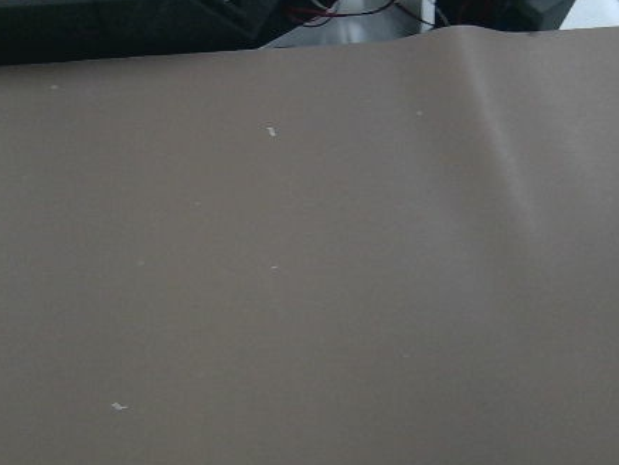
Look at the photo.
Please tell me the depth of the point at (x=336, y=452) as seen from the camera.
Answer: 38 centimeters
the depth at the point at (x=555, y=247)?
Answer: 45 centimeters
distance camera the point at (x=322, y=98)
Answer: 49 centimeters
